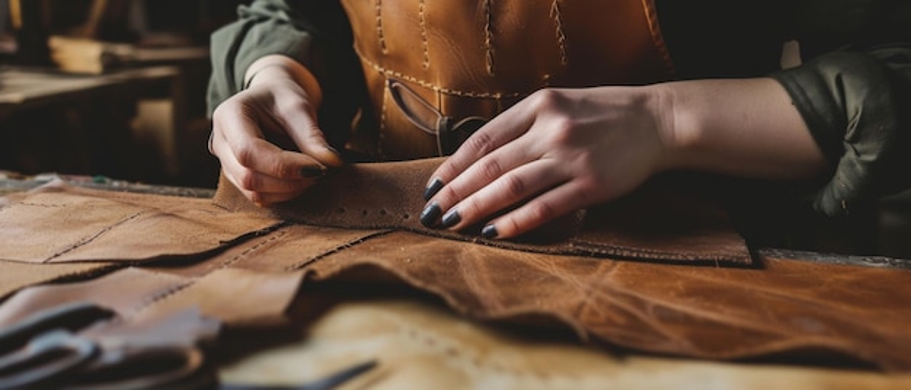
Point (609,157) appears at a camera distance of 74.9 cm.
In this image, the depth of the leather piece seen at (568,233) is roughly 75.5 cm.
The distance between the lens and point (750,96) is 76.9 cm.
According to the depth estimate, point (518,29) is 85.1 cm from the camera.
